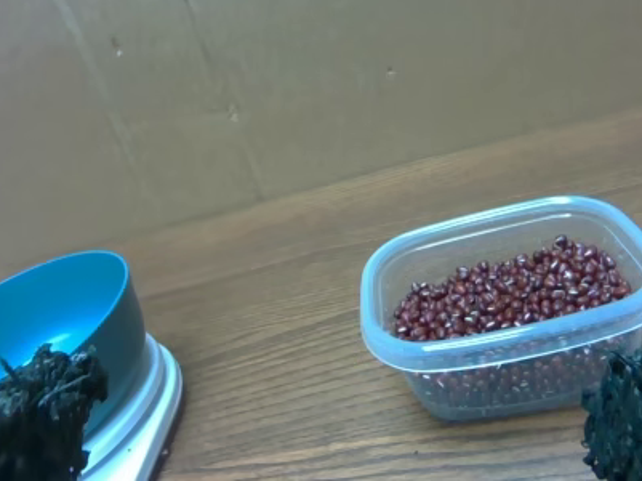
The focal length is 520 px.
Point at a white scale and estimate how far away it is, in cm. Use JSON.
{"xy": [124, 443], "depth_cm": 31.7}
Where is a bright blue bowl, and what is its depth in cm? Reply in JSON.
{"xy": [68, 305], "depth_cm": 40.8}
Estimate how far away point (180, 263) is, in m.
0.58
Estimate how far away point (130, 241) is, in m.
0.68
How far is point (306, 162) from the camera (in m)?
0.64
